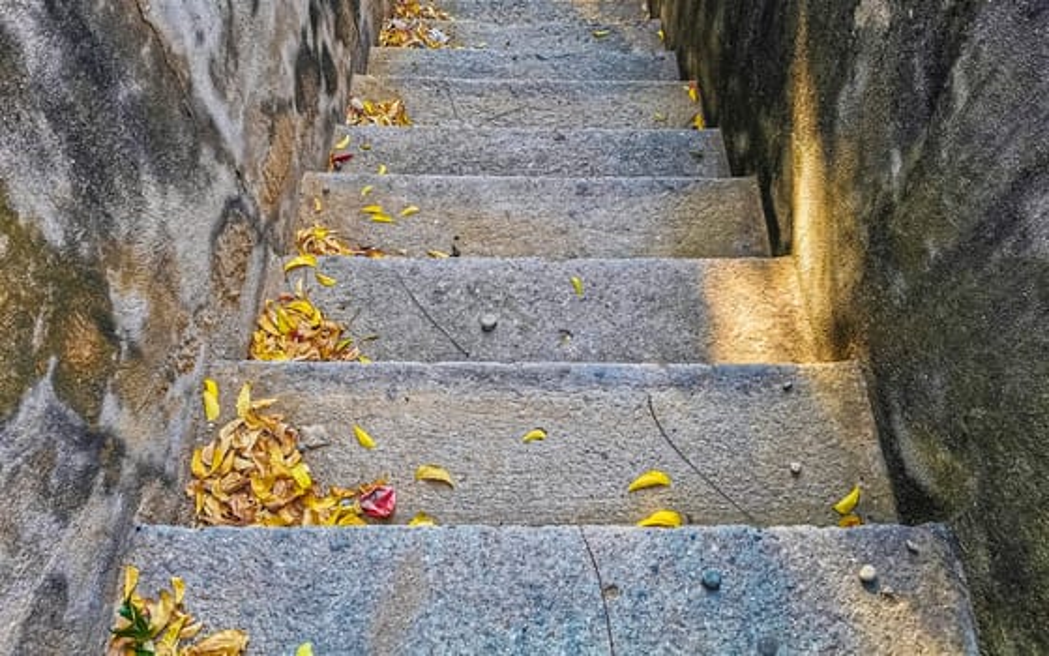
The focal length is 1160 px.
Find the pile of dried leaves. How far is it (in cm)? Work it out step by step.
Position in the image: (272, 478)
Edge pixels: (193, 452), (388, 516)
Size in pixels = √((388 − 193)² + (516 − 452)²) = 205 px
Physical size ≈ 28.0 cm
Depth = focal length × physical size ÷ size in pixels = 1160 × 28.0 ÷ 205 = 158.4 cm
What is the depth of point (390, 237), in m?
2.173
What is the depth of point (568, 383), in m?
1.702
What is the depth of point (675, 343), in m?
1.891
